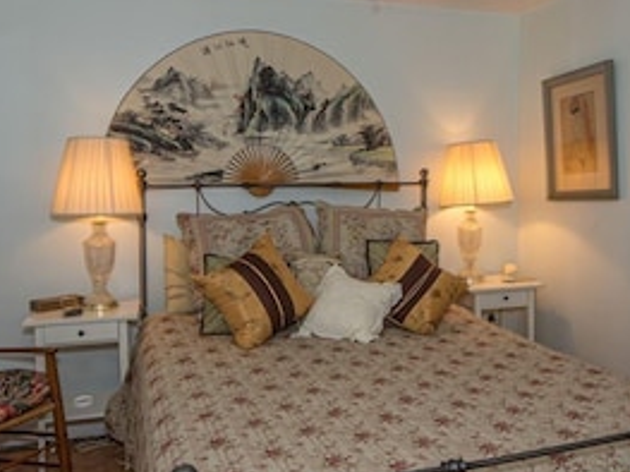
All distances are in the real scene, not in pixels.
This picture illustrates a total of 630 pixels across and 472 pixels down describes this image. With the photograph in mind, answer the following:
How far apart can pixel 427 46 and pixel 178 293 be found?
83.1 inches

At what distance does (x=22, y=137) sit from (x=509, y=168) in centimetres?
289

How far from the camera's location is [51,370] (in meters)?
2.88

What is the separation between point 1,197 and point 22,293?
50 cm

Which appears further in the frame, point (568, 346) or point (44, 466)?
point (568, 346)

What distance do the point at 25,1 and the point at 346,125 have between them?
1.82 m

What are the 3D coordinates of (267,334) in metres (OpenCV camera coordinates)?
(-0.19, 0.40, 2.72)

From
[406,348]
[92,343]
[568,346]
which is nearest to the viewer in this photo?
[406,348]

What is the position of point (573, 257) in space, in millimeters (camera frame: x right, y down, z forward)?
(1492, 116, 3695)

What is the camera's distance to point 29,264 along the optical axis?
347cm

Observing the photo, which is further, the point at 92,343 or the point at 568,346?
the point at 568,346

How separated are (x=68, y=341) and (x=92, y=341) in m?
0.10

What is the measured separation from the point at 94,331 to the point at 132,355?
0.92ft

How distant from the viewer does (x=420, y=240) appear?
345 centimetres

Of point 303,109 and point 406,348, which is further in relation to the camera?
point 303,109

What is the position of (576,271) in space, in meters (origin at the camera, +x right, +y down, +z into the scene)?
(1.50, 0.20, 3.68)

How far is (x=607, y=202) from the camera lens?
3.42 m

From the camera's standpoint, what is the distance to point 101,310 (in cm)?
323

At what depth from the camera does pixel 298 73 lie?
3.72 meters

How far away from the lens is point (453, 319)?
122 inches

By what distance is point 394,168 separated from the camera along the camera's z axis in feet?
12.9

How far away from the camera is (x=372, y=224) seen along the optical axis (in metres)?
3.46

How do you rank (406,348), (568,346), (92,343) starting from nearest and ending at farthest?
(406,348) < (92,343) < (568,346)
